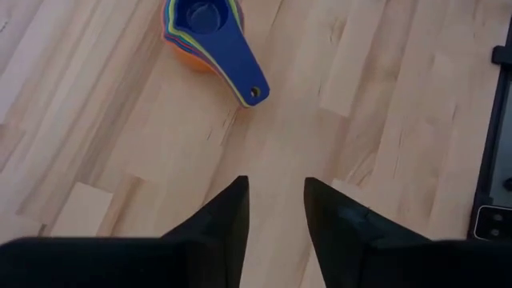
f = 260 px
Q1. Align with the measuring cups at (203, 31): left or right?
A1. left

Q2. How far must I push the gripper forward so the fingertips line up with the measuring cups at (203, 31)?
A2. 180mm

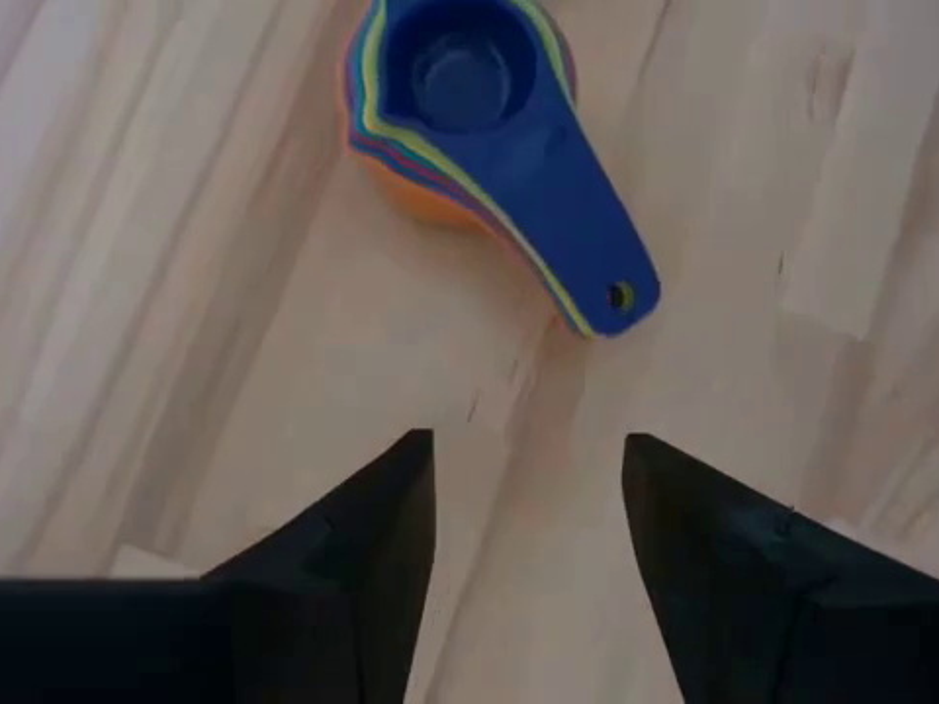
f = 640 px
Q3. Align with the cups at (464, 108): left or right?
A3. left

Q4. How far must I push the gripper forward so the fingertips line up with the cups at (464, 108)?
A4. 134mm

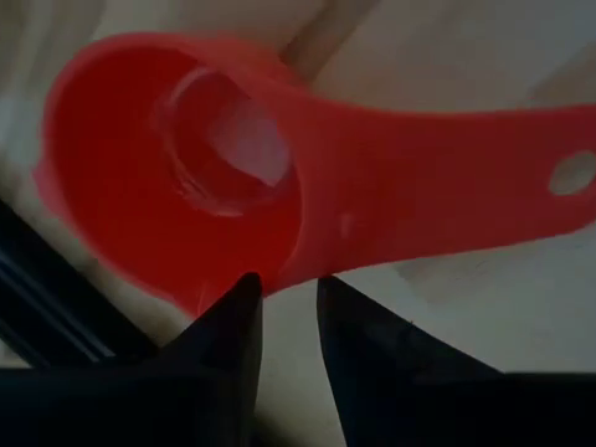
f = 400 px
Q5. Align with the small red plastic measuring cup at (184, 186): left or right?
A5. left

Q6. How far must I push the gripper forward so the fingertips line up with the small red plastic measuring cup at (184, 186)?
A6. 43mm

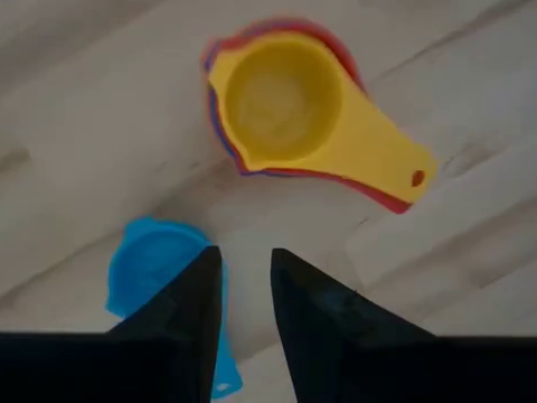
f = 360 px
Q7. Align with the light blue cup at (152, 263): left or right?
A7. left

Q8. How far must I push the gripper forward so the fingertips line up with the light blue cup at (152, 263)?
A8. 111mm

